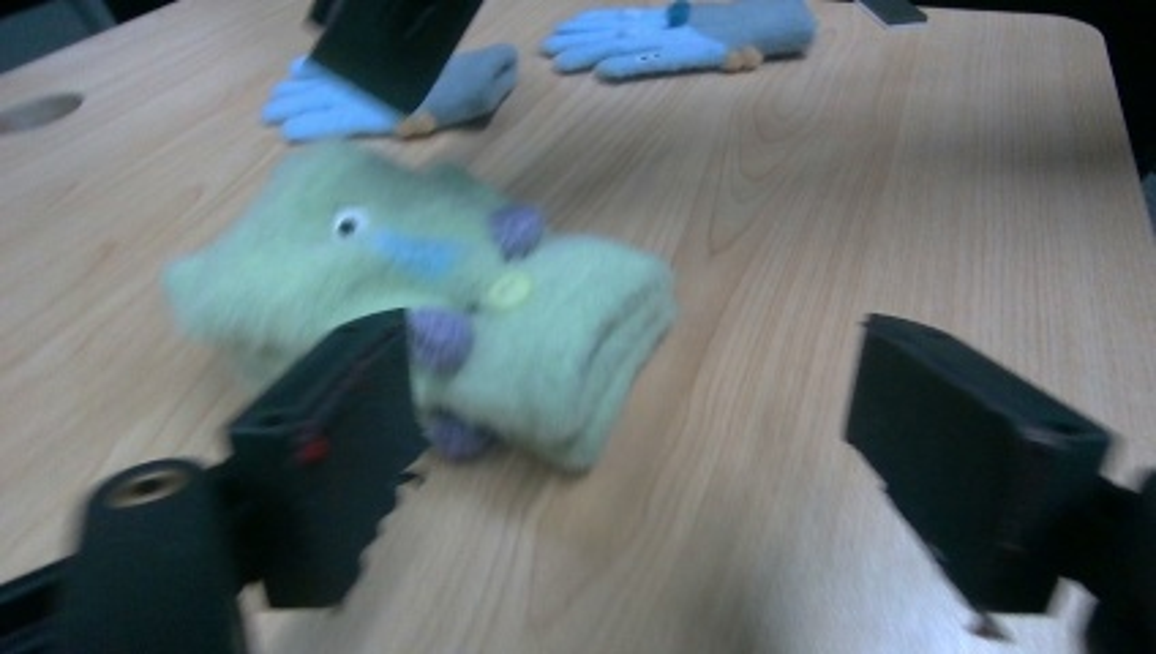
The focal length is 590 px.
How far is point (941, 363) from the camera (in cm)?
7.6
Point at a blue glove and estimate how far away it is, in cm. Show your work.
Pixel: (631, 42)
Edge pixels: (543, 47), (812, 28)
Size in the image = √((812 - 543)² + (47 - 28)²) = 270 px
True size ≈ 13.7 cm
Depth = focal length · true size / size in the image = 590 · 13.7 / 270 = 29.9 cm
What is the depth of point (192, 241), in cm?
23.2
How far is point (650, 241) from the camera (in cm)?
20.6
